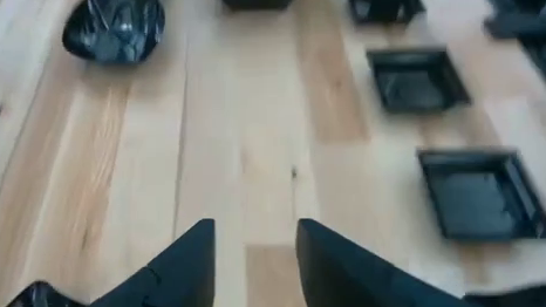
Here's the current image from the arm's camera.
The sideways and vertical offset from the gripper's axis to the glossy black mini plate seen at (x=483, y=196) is 14.7 cm right and 3.6 cm down.
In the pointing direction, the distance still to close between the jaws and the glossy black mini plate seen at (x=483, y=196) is 11.4 cm.
